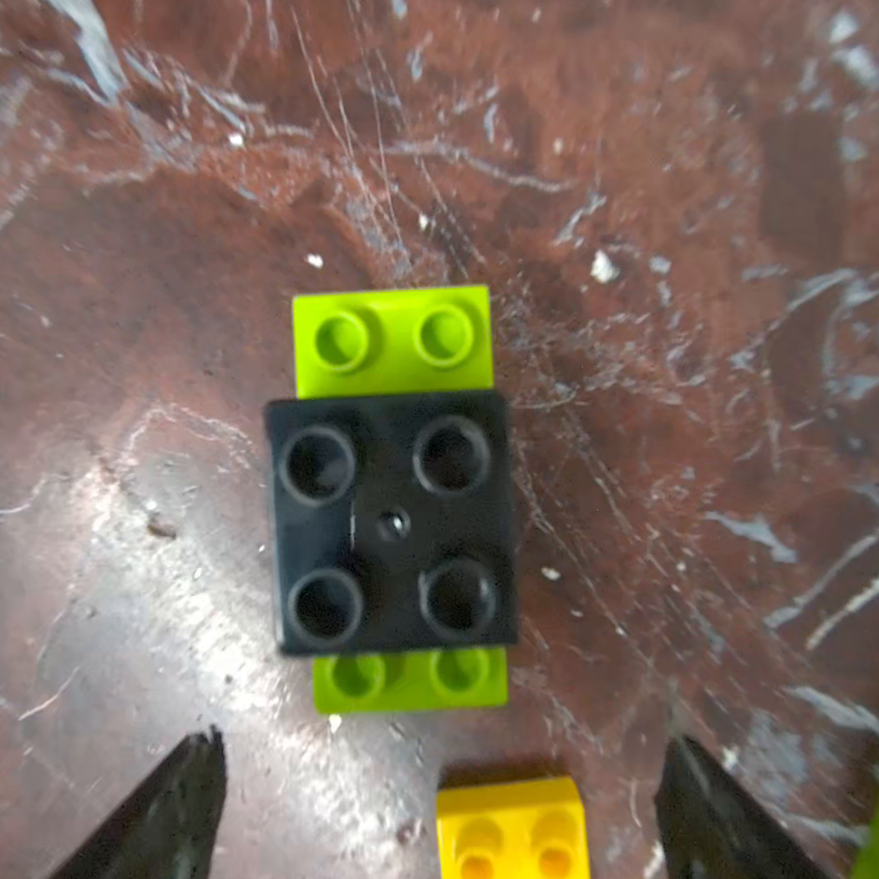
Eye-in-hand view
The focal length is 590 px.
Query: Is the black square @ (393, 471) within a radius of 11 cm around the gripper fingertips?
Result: yes
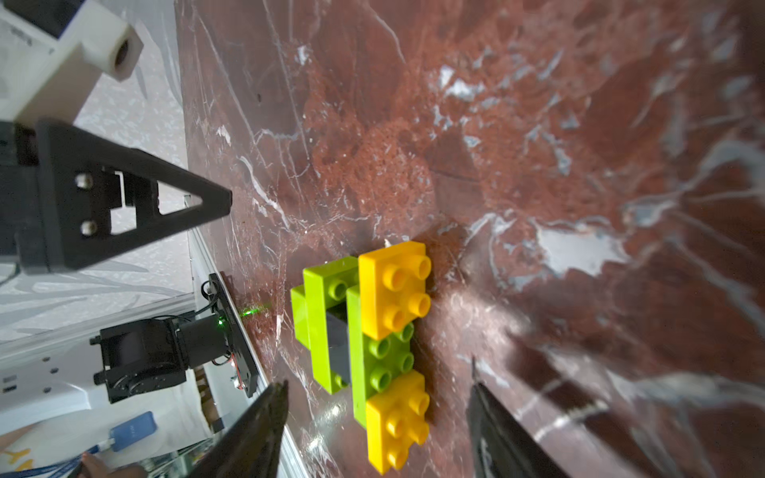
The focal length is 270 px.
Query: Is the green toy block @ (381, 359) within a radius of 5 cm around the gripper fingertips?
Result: yes
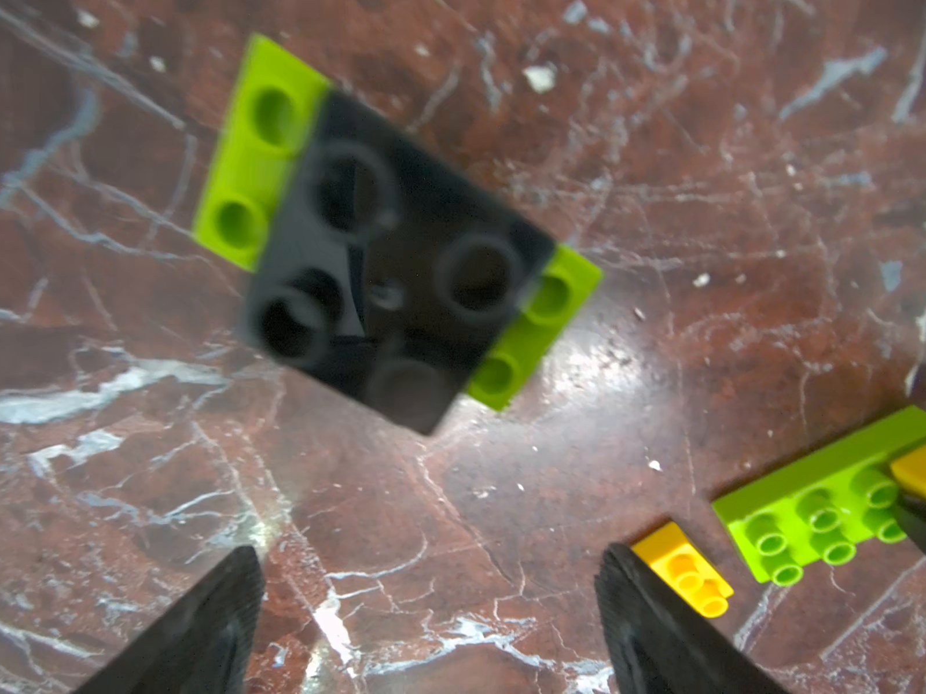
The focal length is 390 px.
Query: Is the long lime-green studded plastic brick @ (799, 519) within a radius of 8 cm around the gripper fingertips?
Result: no
